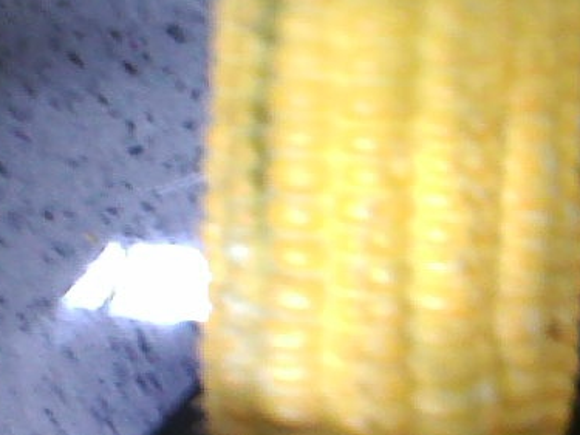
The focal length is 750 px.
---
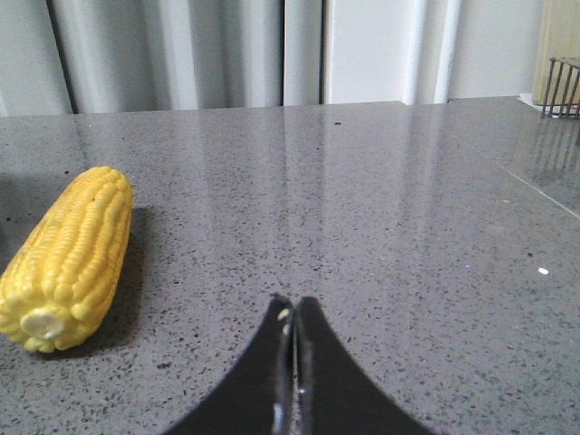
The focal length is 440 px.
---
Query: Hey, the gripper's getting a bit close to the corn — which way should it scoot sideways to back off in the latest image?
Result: right
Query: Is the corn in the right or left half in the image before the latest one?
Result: right
